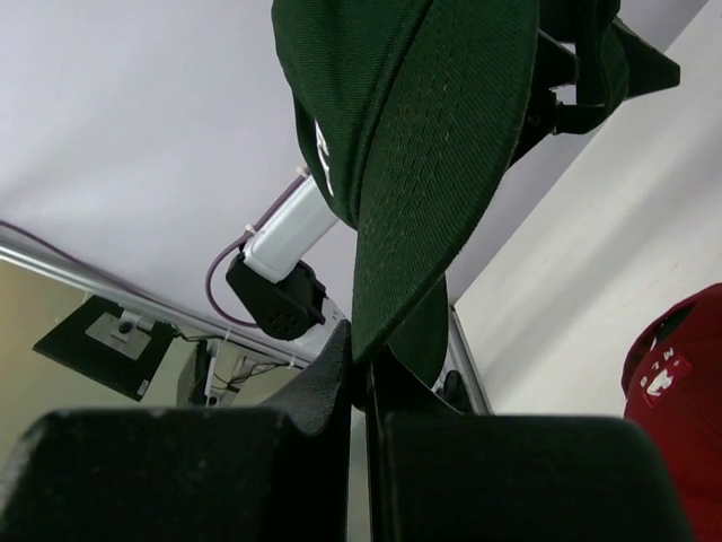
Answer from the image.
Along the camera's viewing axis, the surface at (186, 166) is 79.5 centimeters out.
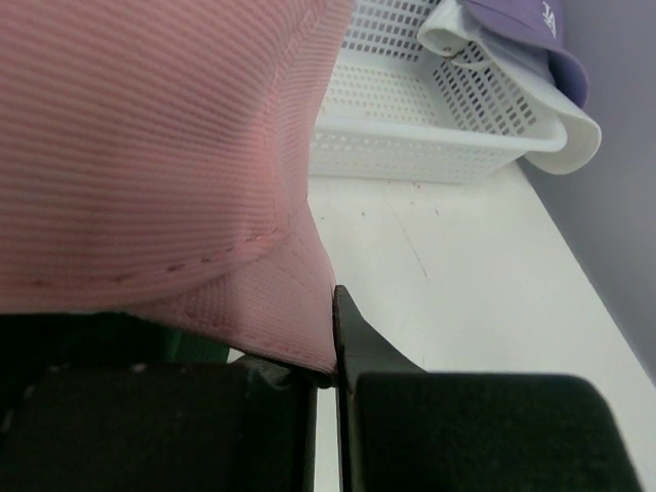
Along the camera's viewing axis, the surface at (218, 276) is 7.4 centimeters out.
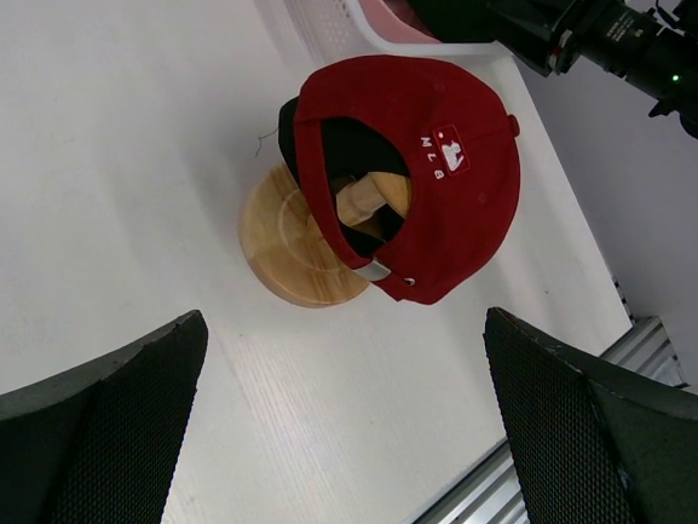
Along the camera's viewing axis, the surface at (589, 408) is 8.5 centimeters out.
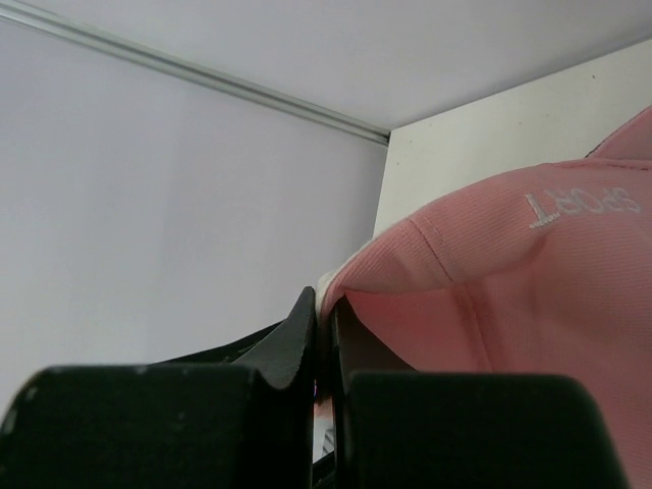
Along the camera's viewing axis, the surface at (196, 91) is 80.3 centimeters out.
